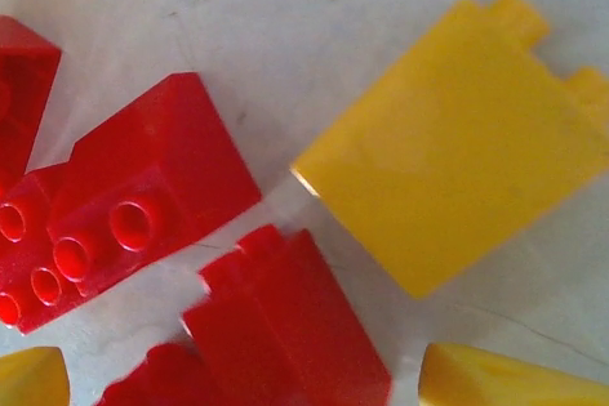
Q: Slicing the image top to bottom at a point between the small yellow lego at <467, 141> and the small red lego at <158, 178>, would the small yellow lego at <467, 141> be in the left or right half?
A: right
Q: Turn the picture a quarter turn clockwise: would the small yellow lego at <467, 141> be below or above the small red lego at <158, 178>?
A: below
